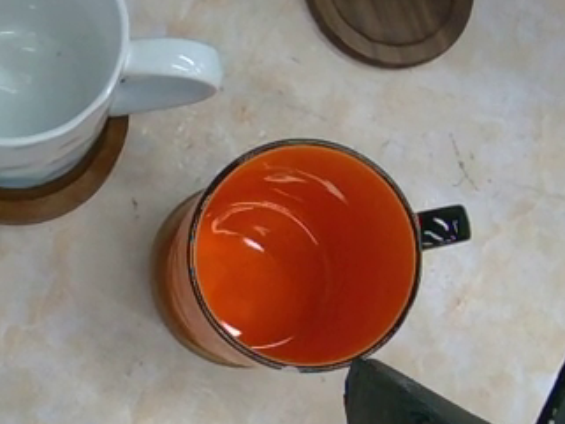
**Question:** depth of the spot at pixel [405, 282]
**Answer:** 11.9 inches.

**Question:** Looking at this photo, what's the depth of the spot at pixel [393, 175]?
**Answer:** 16.1 inches.

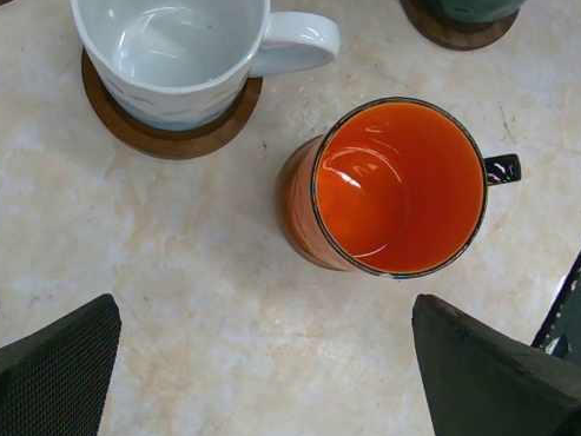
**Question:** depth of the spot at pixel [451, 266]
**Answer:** 13.8 inches.

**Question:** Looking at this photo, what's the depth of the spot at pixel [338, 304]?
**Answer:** 13.1 inches.

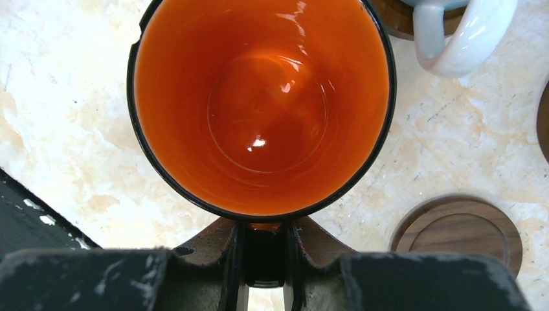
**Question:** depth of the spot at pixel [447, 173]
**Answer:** 7.6 inches.

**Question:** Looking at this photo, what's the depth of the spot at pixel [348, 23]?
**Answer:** 3.9 inches.

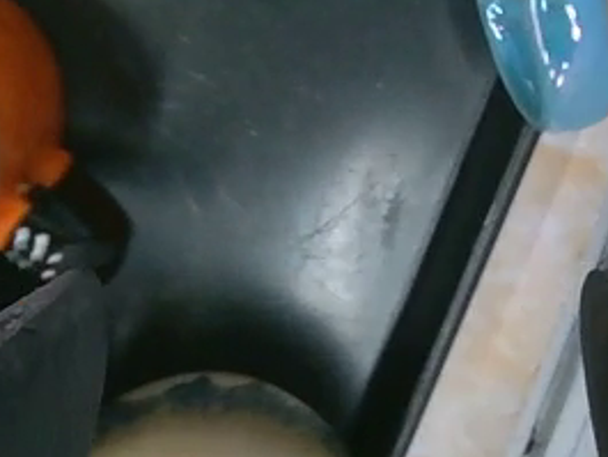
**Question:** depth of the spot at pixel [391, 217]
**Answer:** 13.0 inches.

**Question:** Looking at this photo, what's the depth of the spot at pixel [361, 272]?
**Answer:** 13.2 inches.

